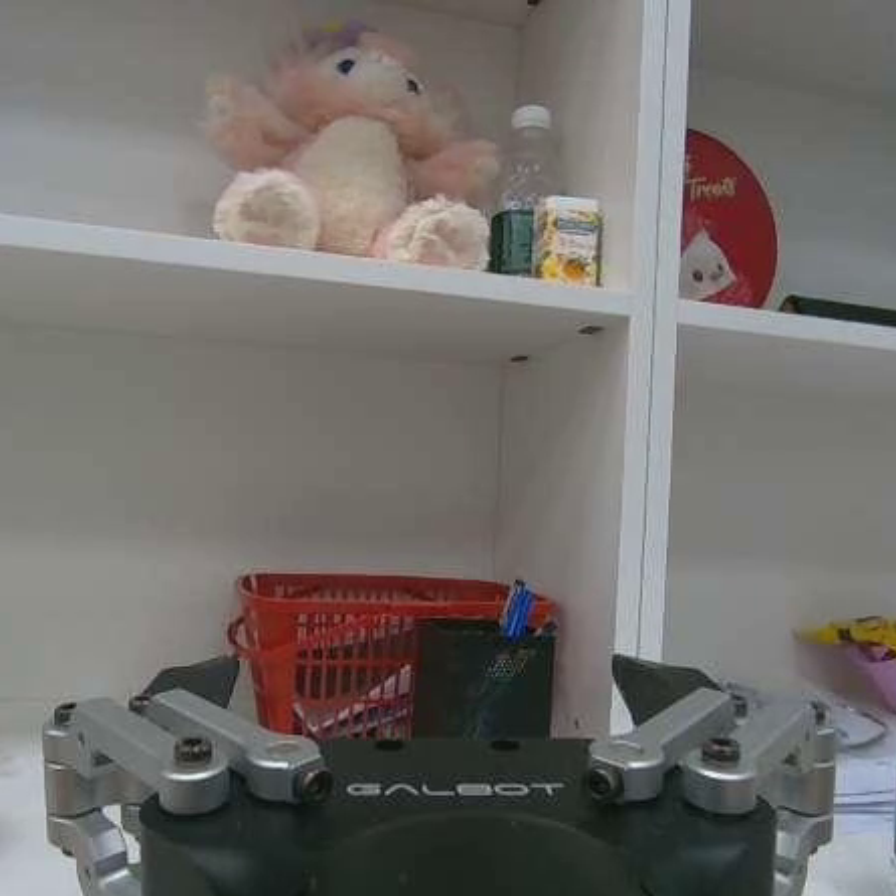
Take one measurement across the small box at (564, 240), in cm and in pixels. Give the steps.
Physical size ≈ 4.8 cm
Edge pixels: (534, 240), (599, 240)
Size in the image = 599 - 534 = 65 px
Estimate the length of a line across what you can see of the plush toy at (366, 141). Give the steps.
Physical size ≈ 23.1 cm
Edge pixels: (209, 122), (495, 157)
Size in the image = sqrt((495 - 209)^2 + (157 - 122)^2) = 288 px
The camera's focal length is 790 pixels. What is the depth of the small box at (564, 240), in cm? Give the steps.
Depth = focal length * physical size / size in the image = 790 * 4.8 / 65 = 58.3 cm
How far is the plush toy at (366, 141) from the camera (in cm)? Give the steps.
Depth = focal length * physical size / size in the image = 790 * 23.1 / 288 = 63.4 cm
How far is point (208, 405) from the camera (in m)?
0.714
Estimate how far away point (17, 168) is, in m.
0.679
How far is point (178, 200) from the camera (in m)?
0.711
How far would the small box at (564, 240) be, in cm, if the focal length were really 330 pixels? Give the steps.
Depth = focal length * physical size / size in the image = 330 * 4.8 / 65 = 24.4 cm
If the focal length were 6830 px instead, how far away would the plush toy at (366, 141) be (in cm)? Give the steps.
Depth = focal length * physical size / size in the image = 6830 * 23.1 / 288 = 547.8 cm
